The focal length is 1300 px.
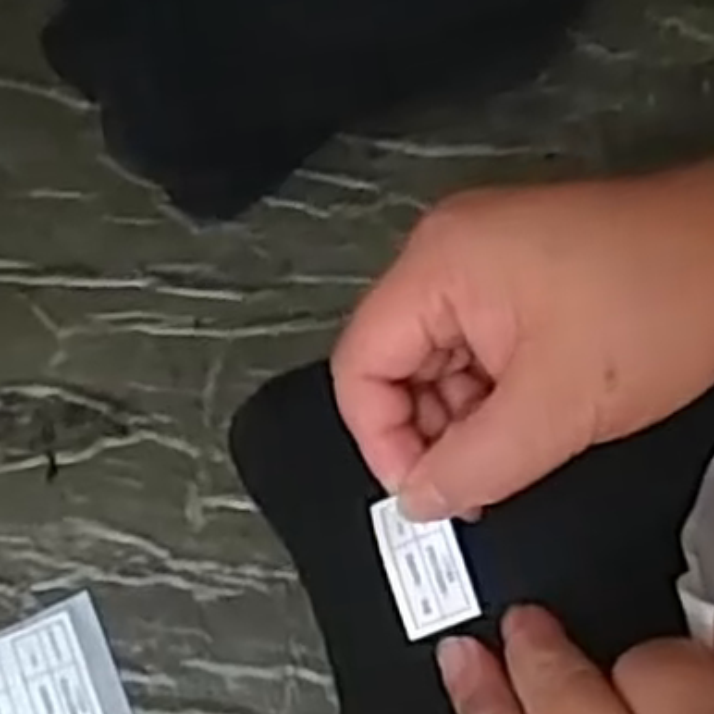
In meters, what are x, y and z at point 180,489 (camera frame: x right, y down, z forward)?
(-0.053, 0.040, 0.387)

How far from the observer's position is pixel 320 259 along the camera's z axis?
1.381ft

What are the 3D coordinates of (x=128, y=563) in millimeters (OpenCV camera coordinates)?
(-67, 61, 379)

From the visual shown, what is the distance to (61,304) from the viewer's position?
1.360ft

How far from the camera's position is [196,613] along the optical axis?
37.3cm

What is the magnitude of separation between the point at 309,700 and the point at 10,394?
5.22 inches

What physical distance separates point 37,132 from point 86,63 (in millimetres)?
30

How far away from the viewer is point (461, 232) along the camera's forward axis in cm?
31.8

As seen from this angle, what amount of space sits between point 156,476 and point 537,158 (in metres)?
0.17

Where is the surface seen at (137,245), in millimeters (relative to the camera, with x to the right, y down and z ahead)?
(-72, -37, 424)

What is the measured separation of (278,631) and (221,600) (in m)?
0.02

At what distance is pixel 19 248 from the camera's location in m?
0.42

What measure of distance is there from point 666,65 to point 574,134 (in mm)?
43

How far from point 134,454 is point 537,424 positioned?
5.31 inches

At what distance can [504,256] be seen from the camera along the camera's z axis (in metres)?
0.31

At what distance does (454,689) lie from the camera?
34.0 centimetres

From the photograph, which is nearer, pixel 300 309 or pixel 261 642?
pixel 261 642

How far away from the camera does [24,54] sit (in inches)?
18.01

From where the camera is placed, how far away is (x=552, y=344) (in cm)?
31.4

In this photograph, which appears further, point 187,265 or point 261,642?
point 187,265
